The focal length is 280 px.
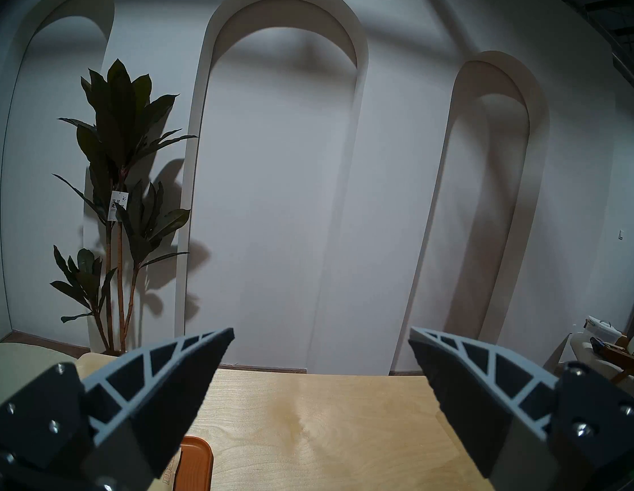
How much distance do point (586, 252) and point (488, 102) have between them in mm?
1445

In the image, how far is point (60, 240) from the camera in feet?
4.535

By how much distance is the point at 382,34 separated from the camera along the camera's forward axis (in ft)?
4.261

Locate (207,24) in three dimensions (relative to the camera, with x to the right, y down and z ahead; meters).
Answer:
(-0.520, -1.045, 1.162)

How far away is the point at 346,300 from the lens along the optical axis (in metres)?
1.570

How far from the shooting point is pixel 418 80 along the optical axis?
138.1 centimetres

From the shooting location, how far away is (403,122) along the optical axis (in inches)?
55.74

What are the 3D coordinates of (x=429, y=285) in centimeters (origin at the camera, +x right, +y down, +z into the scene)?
(77.9, 27.3, 185.6)

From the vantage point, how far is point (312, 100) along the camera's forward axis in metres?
1.493

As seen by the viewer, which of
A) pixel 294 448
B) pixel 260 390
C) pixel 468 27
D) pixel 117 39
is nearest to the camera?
pixel 294 448

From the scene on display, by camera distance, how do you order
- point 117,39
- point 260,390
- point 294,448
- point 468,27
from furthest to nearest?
point 468,27
point 117,39
point 260,390
point 294,448

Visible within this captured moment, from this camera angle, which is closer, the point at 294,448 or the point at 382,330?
the point at 294,448

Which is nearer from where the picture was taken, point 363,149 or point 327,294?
point 363,149

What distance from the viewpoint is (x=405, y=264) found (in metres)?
1.575

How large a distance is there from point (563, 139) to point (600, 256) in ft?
3.666

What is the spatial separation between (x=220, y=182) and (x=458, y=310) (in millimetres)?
1831

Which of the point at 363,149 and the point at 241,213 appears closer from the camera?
the point at 363,149

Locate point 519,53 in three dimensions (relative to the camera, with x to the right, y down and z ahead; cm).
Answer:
(127.4, -123.4, 144.6)

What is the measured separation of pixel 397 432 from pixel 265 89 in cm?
159.7

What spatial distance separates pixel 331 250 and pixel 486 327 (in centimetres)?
139.4

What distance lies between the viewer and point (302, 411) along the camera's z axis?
0.494 metres

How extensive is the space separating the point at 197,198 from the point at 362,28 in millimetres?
1237

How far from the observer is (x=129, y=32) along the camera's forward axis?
3.608ft
